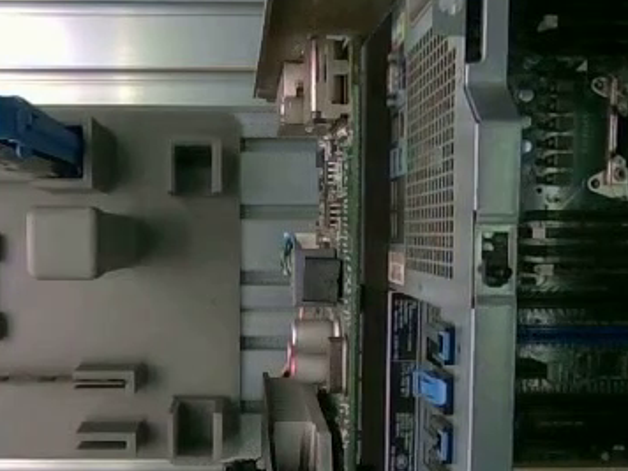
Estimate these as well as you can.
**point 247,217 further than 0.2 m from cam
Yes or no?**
yes

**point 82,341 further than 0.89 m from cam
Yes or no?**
no

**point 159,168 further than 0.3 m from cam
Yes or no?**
yes

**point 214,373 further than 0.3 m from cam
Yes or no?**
yes

